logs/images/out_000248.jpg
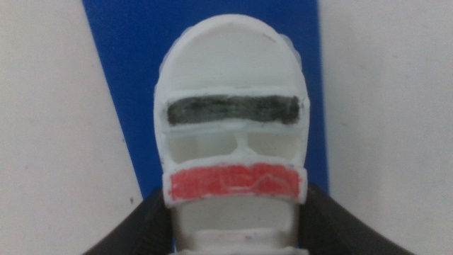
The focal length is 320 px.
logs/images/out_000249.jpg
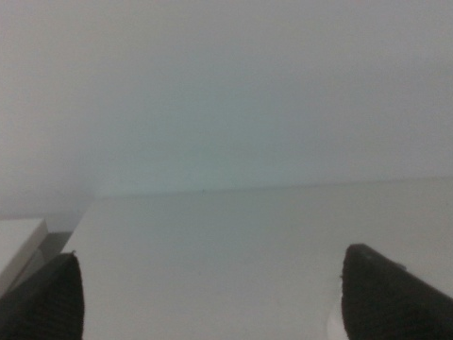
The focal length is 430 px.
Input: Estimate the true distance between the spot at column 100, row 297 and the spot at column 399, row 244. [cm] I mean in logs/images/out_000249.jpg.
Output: 36.2 centimetres
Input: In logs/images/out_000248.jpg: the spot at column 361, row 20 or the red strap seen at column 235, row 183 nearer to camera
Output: The red strap seen at column 235, row 183
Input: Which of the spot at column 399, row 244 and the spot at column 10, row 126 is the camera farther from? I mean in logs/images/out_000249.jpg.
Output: The spot at column 10, row 126
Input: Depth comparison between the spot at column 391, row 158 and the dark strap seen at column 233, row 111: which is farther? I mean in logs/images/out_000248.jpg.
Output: The spot at column 391, row 158
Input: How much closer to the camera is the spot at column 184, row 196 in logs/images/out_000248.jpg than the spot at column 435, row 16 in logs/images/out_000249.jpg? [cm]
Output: 49.4 centimetres
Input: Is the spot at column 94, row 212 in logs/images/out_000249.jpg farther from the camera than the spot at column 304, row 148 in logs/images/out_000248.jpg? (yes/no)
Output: Yes
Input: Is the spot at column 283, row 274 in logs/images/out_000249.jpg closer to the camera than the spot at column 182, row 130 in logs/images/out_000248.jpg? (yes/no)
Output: No
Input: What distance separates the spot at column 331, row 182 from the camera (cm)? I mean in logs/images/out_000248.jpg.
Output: 18.1 centimetres
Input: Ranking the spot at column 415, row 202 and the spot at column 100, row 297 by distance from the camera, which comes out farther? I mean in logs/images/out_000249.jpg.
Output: The spot at column 415, row 202
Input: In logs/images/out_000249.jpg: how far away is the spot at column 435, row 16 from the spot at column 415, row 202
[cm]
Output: 25.5 centimetres
